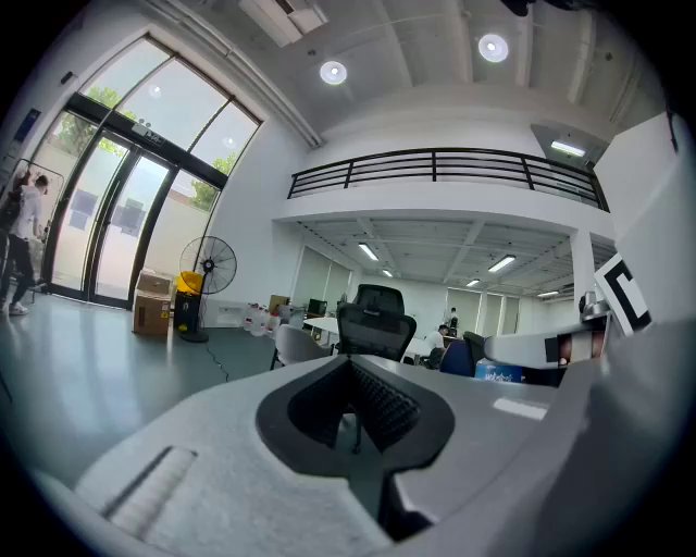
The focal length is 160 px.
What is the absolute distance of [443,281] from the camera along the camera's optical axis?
5558 millimetres

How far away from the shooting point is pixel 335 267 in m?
6.25

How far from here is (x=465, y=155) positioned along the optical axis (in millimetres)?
1964

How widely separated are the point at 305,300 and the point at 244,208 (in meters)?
3.05

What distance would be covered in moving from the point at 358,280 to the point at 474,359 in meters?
6.13

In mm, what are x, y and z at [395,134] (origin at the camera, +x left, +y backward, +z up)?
(-984, -2654, 2878)

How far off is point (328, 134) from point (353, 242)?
3.03m

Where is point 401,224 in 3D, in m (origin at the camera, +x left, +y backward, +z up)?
(-1.091, -3.091, 1.015)

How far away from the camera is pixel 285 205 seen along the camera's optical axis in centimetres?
332.0

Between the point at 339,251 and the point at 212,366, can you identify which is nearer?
the point at 212,366

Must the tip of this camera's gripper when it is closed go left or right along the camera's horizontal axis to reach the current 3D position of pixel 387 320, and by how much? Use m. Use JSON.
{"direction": "right", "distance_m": 0.239}

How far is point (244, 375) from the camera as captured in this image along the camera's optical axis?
142.5 centimetres

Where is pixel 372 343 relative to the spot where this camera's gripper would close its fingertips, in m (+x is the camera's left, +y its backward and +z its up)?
(-0.161, -0.922, -0.394)

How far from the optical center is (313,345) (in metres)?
1.14

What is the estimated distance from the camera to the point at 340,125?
3164mm

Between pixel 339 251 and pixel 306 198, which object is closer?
pixel 306 198

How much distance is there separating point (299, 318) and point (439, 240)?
12.228 ft

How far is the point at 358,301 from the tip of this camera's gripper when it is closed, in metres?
1.00

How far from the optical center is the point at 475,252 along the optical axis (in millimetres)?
3381

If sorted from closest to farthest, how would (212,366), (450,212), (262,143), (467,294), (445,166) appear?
(212,366)
(450,212)
(445,166)
(262,143)
(467,294)

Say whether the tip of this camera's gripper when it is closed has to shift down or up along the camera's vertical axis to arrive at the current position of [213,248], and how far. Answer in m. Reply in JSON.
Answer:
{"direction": "up", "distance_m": 0.490}

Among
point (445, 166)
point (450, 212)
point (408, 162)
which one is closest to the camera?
point (450, 212)

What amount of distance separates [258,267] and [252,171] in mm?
2041

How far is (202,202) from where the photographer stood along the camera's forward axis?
7.596 ft

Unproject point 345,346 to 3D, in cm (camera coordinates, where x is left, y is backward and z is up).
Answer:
(1.1, -111.6, -50.6)

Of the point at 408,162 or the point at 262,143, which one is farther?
the point at 262,143

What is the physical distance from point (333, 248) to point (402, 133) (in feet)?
13.41
